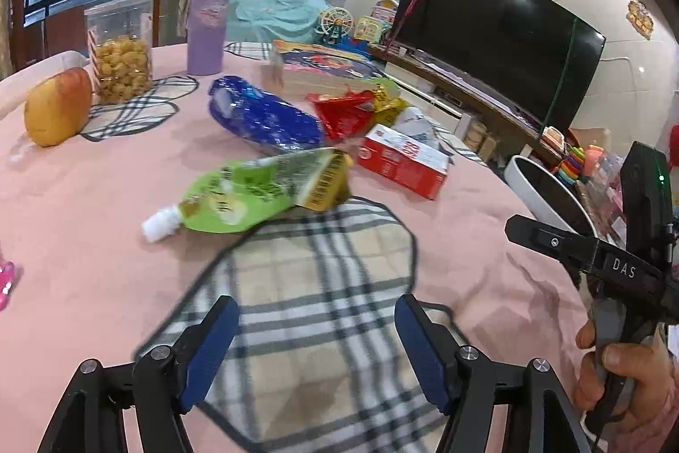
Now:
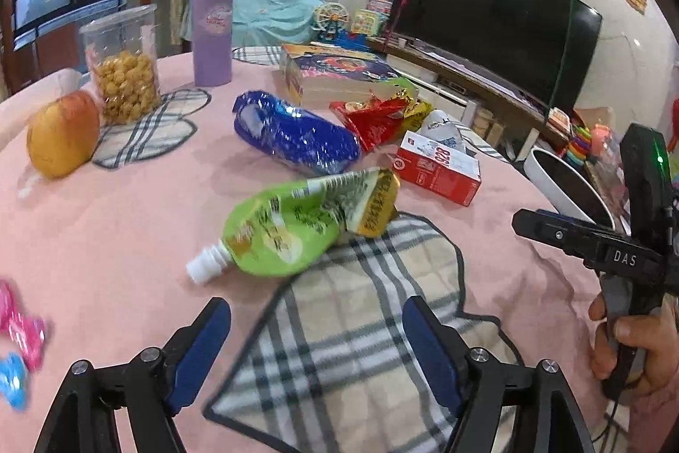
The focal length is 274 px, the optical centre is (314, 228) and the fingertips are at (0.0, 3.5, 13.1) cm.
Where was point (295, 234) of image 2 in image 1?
[241, 201]
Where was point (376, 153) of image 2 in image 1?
[346, 144]
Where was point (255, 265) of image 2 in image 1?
[198, 224]
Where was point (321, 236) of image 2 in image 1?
[267, 205]
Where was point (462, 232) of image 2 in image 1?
[421, 223]
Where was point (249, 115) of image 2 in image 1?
[222, 97]
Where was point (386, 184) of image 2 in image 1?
[336, 163]
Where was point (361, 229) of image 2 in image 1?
[308, 204]
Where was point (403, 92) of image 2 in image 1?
[379, 89]
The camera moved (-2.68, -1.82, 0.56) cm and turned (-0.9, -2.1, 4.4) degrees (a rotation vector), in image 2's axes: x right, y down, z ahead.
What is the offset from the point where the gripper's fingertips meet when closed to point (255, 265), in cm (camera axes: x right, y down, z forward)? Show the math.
In image 1: (198, 224)
Lens distortion: too large to triangulate
Estimated depth ≈ 13.4 cm
Right of the camera = (x - centre x) × depth / focal length = (255 - 314) × 13.4 / 274 = -2.9 cm
Down from the camera = (y - centre y) × depth / focal length = (265 - 228) × 13.4 / 274 = 1.8 cm
Offset = (right, down, depth) - fingertips = (-2.9, 1.8, 13.4) - (0.0, 3.5, 13.1) = (-2.9, -1.7, 0.3) cm
Between the fingers? maybe
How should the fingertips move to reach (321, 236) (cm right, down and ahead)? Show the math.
In image 1: (267, 205)
Lens distortion: small
Corrected for the turn = (267, 205) rotated by (0.9, 2.1, -4.4) degrees = (275, 204)
Shift in x = 275 - 321 = -46 px
Pixels from centre = 275 - 314 = -39 px
Depth = (focal length × move right - pixels from centre × move ahead) / shift = (274 × (-2.68) - (-39) × 0.56) / (-46) = (-734.32 - (-21.84)) / (-46) = -712.48 / (-46) = 15.5 cm
Right of the camera = (x - centre x) × depth / focal length = (321 - 314) × 15.5 / 274 = 0.4 cm
Down from the camera = (y - centre y) × depth / focal length = (236 - 228) × 15.5 / 274 = 0.5 cm
Offset = (right, down, depth) - fingertips = (0.4, 0.5, 15.5) - (0.0, 3.5, 13.1) = (0.4, -3.0, 2.4) cm
Between the fingers? no
